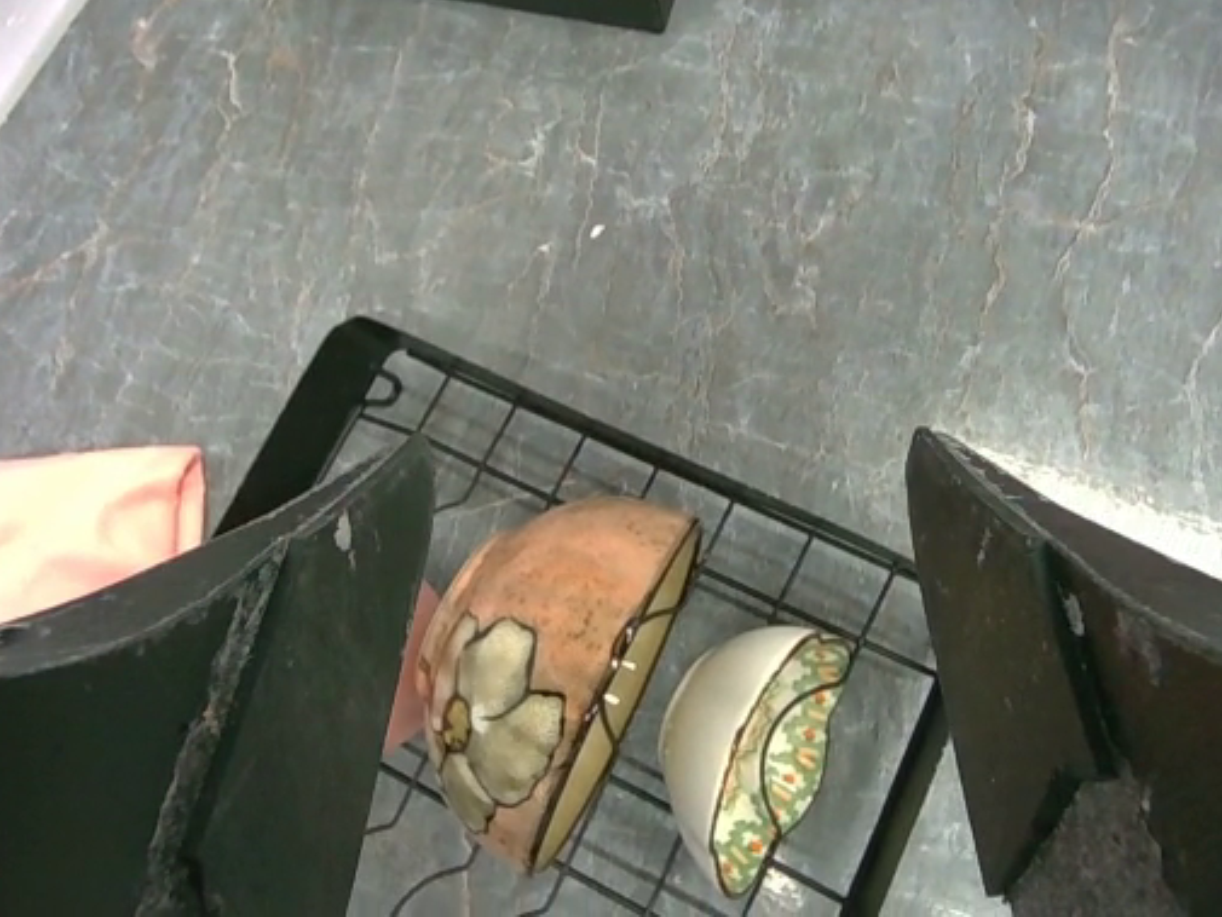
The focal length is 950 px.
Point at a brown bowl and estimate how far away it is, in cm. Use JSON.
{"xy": [550, 627], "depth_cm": 28.3}
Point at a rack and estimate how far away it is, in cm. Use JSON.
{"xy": [516, 456], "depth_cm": 44.0}
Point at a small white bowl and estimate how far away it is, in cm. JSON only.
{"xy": [744, 734], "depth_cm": 31.1}
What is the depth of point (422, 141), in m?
0.495
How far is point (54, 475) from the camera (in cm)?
44.4
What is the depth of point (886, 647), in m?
0.397
